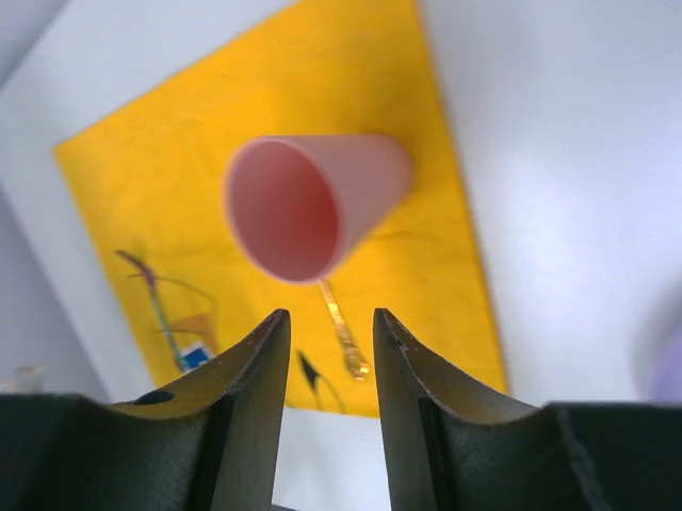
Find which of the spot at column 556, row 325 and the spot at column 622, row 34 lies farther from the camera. the spot at column 556, row 325
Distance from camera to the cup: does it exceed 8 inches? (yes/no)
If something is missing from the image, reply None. yes
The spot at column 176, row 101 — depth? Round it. 17 inches
